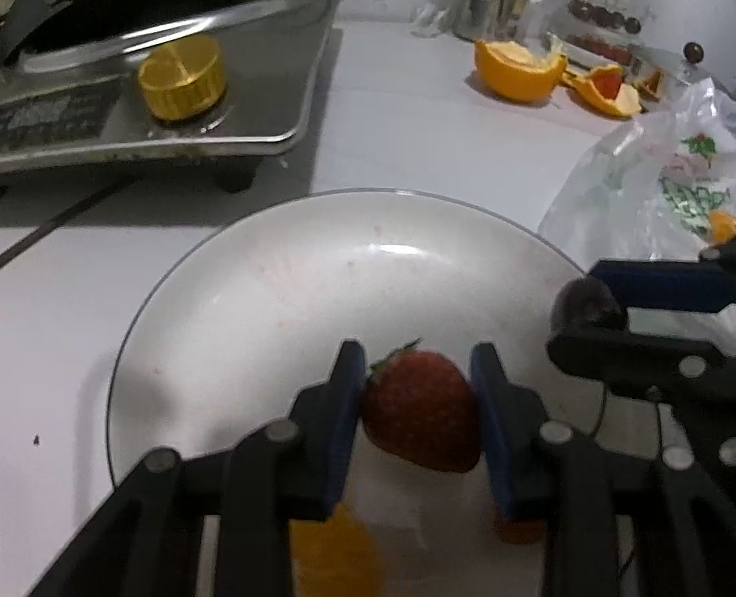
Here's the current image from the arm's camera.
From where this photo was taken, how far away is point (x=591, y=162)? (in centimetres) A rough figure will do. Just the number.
20
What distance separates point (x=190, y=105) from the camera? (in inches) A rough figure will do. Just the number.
6
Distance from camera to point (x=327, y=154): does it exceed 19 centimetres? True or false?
True
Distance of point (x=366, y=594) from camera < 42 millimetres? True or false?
False
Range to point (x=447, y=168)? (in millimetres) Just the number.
254
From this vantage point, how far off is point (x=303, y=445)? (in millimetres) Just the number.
81
